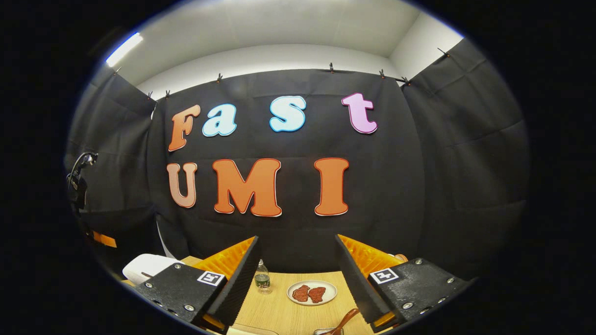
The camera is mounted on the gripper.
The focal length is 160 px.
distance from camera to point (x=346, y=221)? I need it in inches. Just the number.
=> 26.6
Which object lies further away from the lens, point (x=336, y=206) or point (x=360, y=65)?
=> point (x=360, y=65)
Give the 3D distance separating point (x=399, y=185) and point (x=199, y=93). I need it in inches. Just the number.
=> 53.7
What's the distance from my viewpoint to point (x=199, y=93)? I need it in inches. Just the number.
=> 30.8
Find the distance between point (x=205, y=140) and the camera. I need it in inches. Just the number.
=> 29.1
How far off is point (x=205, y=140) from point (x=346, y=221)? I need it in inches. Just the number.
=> 34.0
